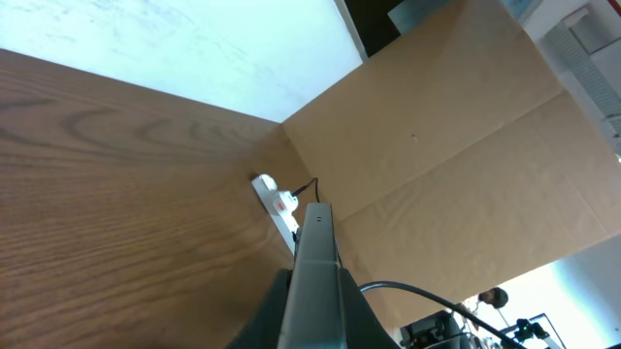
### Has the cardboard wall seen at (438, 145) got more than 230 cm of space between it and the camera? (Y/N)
N.

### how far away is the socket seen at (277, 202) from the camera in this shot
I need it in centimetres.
69 cm.

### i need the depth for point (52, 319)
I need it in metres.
0.26 m.

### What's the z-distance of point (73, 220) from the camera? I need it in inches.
13 in.

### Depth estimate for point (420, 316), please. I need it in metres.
1.04 m.

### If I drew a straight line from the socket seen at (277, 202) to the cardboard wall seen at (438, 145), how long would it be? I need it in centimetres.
58 cm.

